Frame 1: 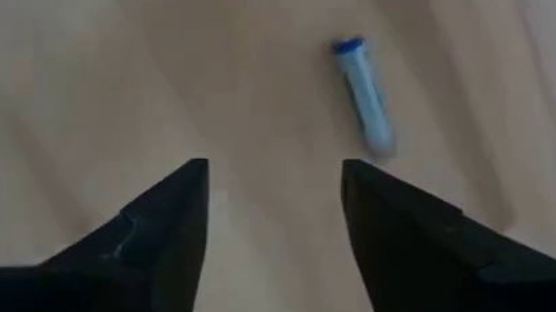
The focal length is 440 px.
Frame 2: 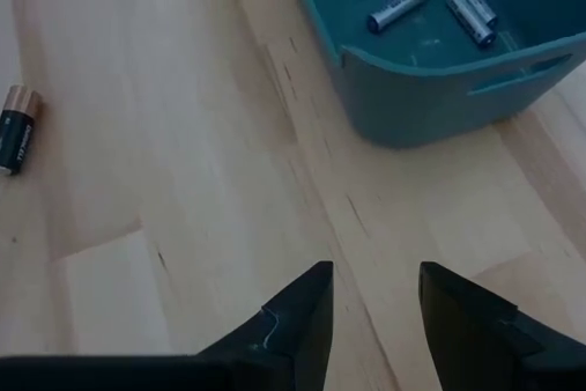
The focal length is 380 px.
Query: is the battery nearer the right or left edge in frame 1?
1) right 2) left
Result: 1) right
